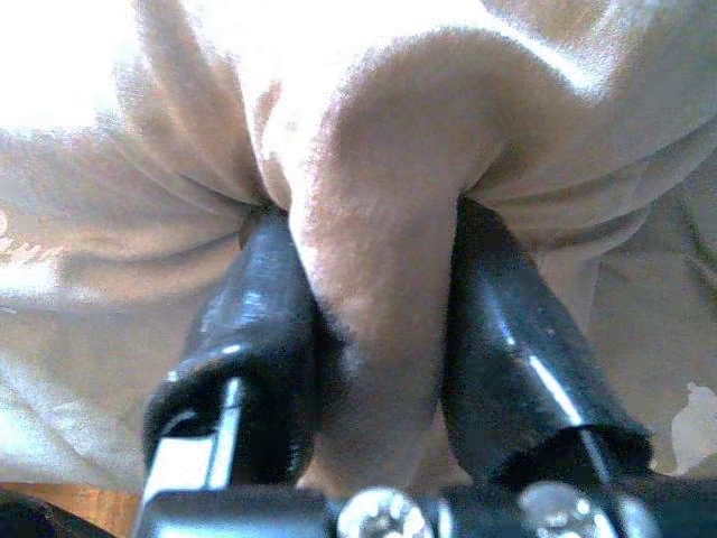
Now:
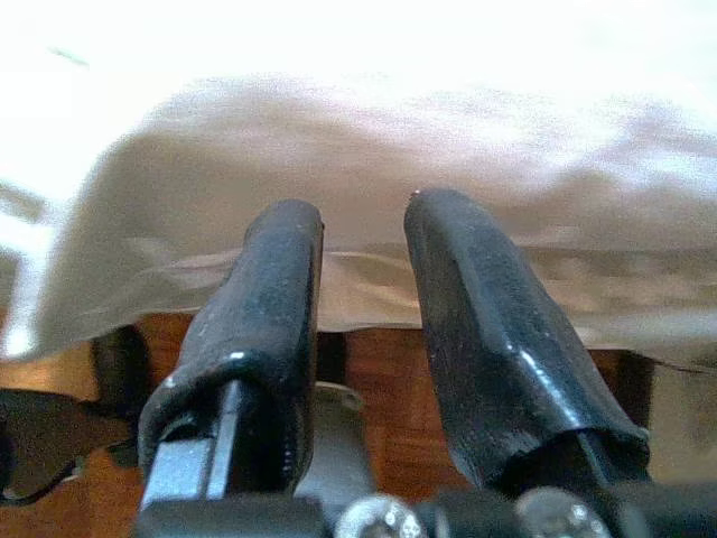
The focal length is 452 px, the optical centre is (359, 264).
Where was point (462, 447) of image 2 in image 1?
on the gripper
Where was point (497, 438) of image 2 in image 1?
on the gripper
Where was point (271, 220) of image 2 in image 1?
moved
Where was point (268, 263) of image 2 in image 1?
moved
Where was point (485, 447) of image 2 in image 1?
on the gripper
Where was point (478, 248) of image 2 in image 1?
moved
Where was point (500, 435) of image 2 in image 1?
on the gripper
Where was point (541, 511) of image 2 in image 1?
on the gripper
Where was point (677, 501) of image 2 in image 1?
on the gripper
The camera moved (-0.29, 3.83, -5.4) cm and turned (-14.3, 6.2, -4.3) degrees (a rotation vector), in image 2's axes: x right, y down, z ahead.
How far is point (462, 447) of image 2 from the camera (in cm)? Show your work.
Same point in image 1: it moves with the camera, so can't triangulate
Depth ≈ 6.8 cm
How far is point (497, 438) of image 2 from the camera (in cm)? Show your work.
Same point in image 1: it moves with the camera, so can't triangulate
Depth ≈ 6.1 cm
